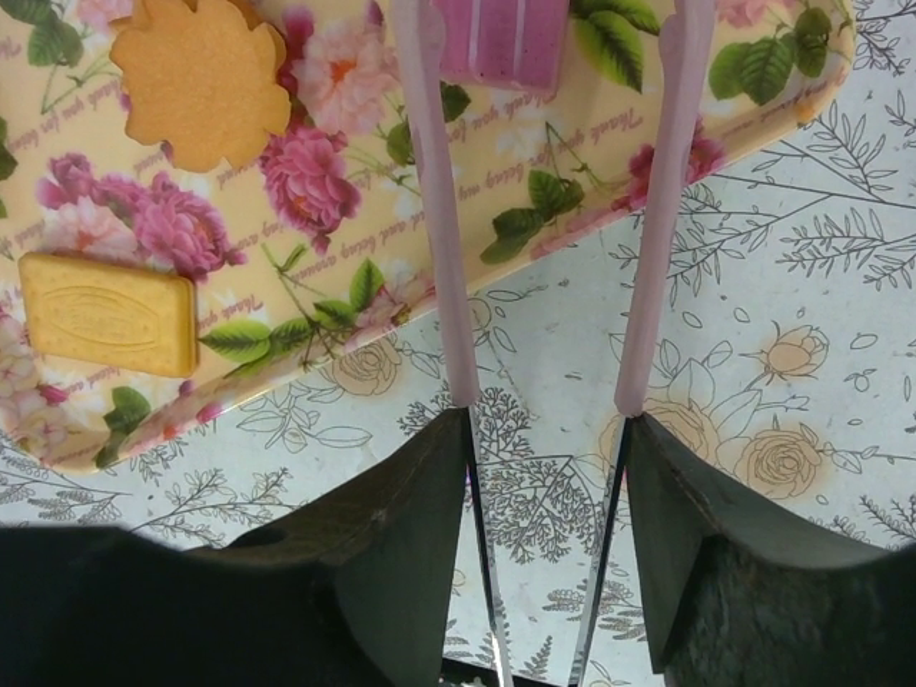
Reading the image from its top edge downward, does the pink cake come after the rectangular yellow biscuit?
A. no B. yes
A.
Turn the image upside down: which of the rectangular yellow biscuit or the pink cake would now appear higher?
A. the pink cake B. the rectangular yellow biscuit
B.
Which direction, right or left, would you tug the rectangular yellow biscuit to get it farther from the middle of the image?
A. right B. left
B.
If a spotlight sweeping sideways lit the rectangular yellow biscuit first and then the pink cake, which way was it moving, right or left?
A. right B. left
A.
